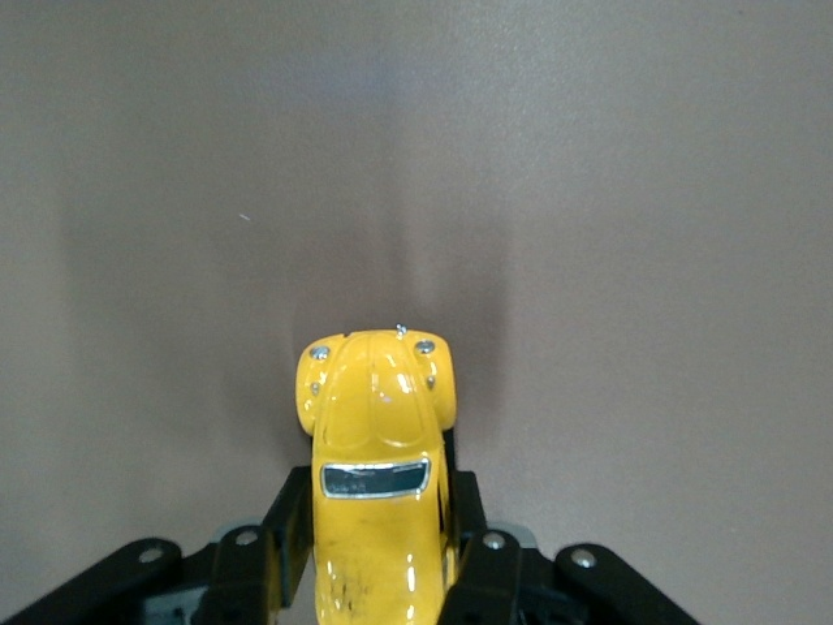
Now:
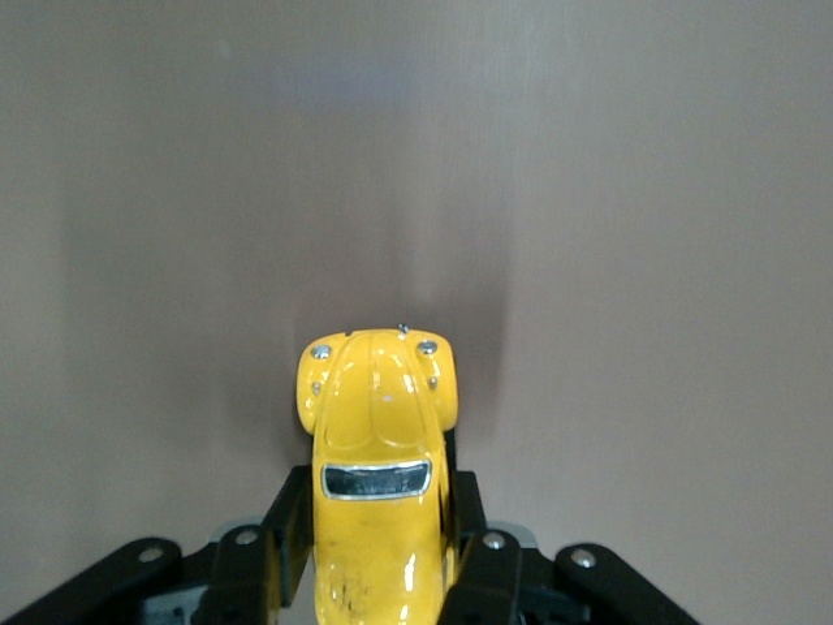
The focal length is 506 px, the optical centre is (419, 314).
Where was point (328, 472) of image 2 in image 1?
moved
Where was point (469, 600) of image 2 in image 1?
on the gripper
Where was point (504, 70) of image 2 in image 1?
[515, 209]
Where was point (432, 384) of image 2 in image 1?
moved
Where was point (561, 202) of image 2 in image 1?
[583, 329]
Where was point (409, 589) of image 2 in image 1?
moved
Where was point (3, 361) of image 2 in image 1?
[69, 522]
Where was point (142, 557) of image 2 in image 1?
on the gripper
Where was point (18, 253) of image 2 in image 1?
[75, 423]
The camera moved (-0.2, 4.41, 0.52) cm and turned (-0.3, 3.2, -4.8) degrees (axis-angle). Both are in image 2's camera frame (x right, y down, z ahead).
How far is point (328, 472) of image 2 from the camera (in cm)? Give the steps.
Same point in image 1: it moved, so can't triangulate
Depth ≈ 13.1 cm
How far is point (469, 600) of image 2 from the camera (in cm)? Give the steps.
Same point in image 1: it moves with the camera, so can't triangulate
Depth ≈ 9.0 cm
